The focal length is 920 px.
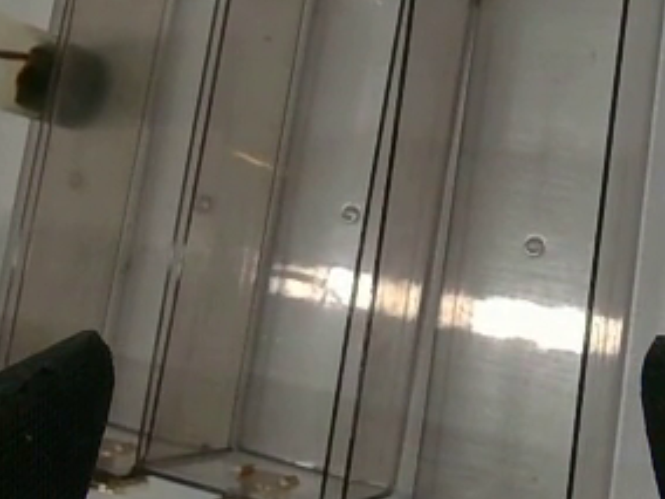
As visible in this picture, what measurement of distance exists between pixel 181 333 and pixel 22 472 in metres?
0.311

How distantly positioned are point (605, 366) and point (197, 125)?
0.220m

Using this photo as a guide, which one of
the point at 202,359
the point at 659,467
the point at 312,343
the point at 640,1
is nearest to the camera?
the point at 659,467

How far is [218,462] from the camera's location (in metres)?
0.382

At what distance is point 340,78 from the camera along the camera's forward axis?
1.326 ft

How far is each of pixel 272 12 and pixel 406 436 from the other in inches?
7.90

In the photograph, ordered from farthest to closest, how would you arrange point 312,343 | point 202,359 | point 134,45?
point 134,45
point 202,359
point 312,343

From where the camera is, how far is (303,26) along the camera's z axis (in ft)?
1.367

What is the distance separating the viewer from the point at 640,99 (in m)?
0.340

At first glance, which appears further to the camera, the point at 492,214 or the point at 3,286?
the point at 3,286

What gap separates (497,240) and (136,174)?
0.187 m

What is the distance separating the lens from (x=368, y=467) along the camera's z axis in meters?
0.366

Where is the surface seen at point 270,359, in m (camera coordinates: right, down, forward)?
(-0.026, 0.048, 0.405)

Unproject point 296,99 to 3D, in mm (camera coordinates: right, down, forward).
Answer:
(-16, -67, 414)

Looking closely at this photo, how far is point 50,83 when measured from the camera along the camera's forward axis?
1.486ft

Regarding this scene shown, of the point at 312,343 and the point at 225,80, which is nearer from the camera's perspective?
the point at 312,343

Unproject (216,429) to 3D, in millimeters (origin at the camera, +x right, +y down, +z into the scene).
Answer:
(-51, 80, 414)

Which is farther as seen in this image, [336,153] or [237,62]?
[237,62]

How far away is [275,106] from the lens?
16.50 inches

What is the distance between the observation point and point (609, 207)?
342 millimetres

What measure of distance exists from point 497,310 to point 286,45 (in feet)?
0.515

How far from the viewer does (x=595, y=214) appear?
0.344 meters

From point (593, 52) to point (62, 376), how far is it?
276mm
